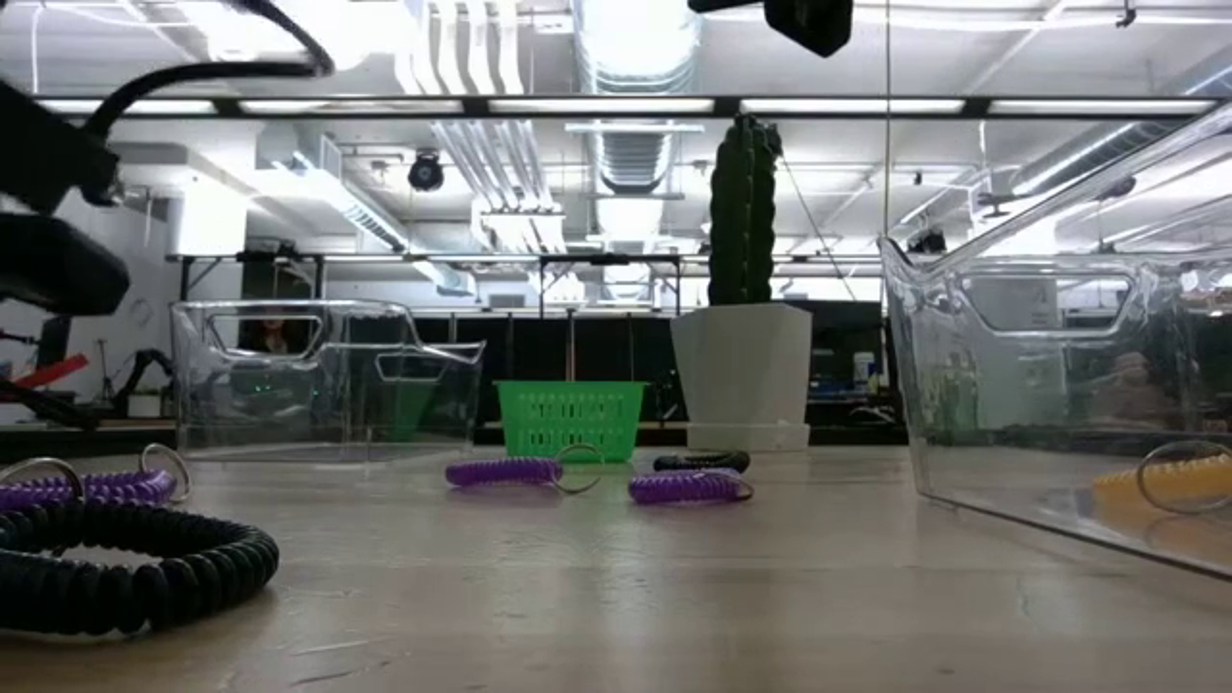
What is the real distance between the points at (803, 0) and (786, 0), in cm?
5.9
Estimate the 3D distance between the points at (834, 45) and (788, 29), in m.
0.04
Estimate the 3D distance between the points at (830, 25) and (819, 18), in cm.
3.4
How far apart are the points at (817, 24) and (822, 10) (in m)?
0.01
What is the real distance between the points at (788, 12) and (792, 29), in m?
0.02
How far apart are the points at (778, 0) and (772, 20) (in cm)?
1.2
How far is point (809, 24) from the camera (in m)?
0.41
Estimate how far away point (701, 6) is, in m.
0.34
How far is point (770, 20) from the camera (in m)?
0.42
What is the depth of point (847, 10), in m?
0.38
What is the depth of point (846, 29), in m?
0.39
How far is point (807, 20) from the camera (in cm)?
40.3
